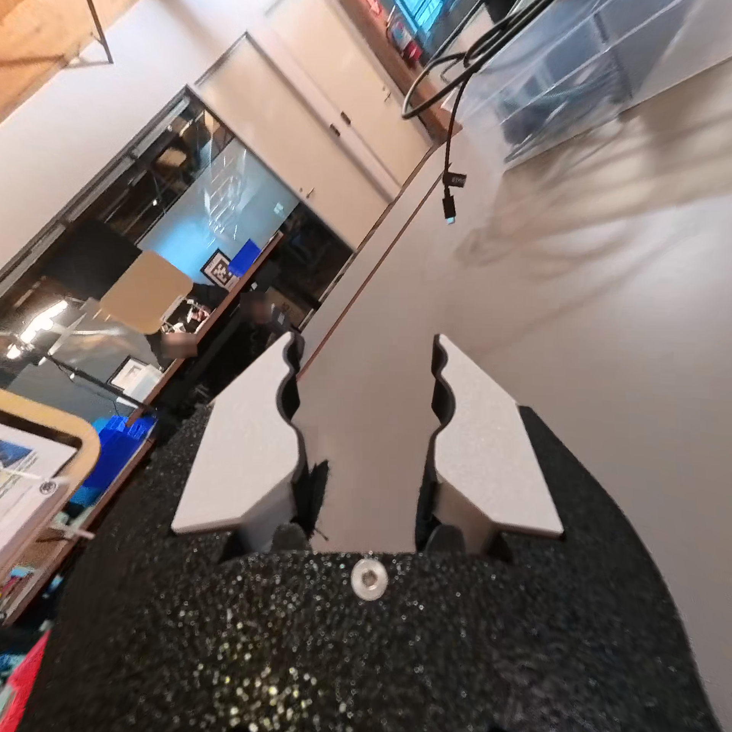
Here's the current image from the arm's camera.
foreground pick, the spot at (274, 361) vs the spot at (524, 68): The spot at (274, 361).
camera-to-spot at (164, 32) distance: 305.1 cm.
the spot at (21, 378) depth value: 288.8 cm.
